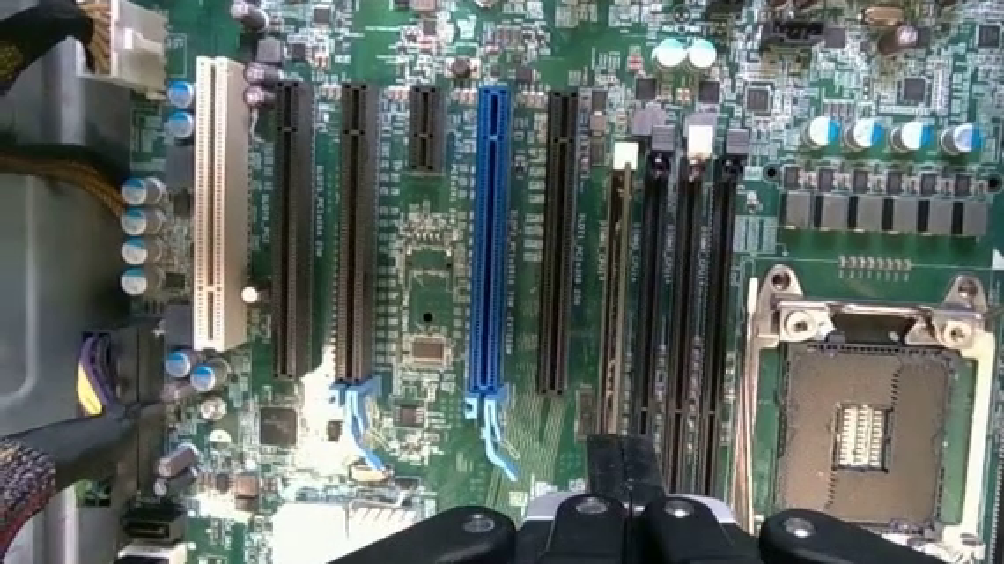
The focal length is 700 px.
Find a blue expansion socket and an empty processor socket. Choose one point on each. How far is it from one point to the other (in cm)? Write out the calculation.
Blue expansion socket: pixel (490, 252), depth ≈ 20.6 cm
Empty processor socket: pixel (863, 429), depth ≈ 21.1 cm
Gap across the image ≈ 12.6 cm
Depth gap = 21.1 − 20.6 = 0.5 cm
Total distance = √(gap across the image² + depth gap²) = √(12.6² + 0.5²) = 12.6 cm
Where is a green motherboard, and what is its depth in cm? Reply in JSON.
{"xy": [442, 270], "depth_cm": 21.3}
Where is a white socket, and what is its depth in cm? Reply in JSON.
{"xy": [221, 205], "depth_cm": 19.9}
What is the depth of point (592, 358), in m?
0.213
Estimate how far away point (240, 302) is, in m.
0.209
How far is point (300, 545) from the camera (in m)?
0.215
